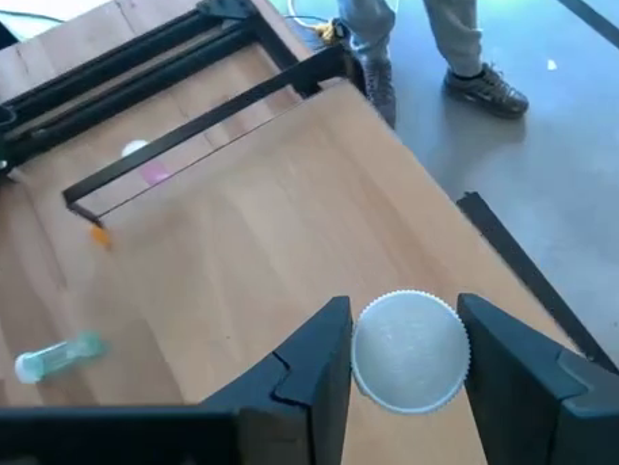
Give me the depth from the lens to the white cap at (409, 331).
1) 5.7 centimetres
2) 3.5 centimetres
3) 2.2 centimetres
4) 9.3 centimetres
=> 4) 9.3 centimetres
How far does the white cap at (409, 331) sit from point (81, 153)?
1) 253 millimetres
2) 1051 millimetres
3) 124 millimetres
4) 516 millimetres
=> 4) 516 millimetres
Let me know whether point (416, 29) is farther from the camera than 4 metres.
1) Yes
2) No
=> 2) No
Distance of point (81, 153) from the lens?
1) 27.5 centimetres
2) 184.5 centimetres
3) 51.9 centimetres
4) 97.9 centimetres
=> 3) 51.9 centimetres
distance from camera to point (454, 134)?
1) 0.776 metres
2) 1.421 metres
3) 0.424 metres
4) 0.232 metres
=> 2) 1.421 metres
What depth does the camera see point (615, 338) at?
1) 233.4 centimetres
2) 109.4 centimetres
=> 2) 109.4 centimetres
